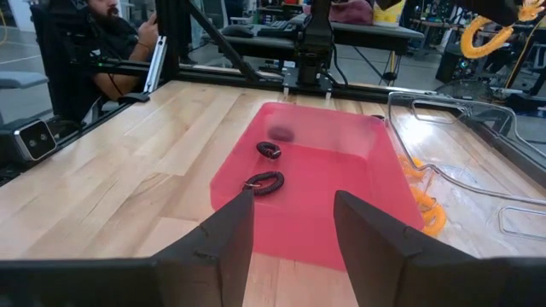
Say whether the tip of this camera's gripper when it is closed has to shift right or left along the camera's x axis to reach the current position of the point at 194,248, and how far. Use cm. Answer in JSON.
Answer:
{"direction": "left", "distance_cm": 2.8}

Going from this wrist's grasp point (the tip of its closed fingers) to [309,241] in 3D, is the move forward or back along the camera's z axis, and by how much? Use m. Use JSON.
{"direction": "forward", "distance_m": 0.130}

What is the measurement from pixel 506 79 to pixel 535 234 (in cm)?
434.8

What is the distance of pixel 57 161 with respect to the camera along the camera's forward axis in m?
0.378

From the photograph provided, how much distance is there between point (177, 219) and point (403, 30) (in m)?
1.037

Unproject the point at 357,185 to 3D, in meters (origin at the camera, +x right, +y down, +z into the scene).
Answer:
(0.120, 0.042, 0.385)

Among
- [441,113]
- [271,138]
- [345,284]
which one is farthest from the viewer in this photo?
[441,113]

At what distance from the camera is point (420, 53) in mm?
5074

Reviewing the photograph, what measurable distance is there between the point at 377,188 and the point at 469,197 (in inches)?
5.49

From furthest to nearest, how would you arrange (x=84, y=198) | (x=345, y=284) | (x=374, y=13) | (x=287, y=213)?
(x=374, y=13)
(x=84, y=198)
(x=345, y=284)
(x=287, y=213)

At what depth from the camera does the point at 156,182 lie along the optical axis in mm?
358

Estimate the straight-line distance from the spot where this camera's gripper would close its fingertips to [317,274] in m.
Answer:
0.176

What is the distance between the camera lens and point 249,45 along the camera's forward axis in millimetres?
1017

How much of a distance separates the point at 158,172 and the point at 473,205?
428mm

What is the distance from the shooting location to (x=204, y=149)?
1.433 ft

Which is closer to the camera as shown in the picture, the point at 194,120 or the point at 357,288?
the point at 357,288

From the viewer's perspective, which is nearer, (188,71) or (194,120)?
(194,120)

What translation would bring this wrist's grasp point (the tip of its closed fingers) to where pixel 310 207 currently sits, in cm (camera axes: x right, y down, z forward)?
(3.7, 4.6, 22.9)

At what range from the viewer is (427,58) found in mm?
5306

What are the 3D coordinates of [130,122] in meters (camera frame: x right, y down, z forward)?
(-0.256, -0.060, 0.499)

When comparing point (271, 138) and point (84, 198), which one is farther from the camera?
point (271, 138)

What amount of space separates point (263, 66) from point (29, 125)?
0.696 metres

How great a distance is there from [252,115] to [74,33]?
22.34 inches

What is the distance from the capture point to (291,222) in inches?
9.10

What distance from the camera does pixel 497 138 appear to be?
1.747ft

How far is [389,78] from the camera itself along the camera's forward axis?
4.346 feet

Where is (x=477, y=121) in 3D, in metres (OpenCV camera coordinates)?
(0.449, -0.073, 0.596)
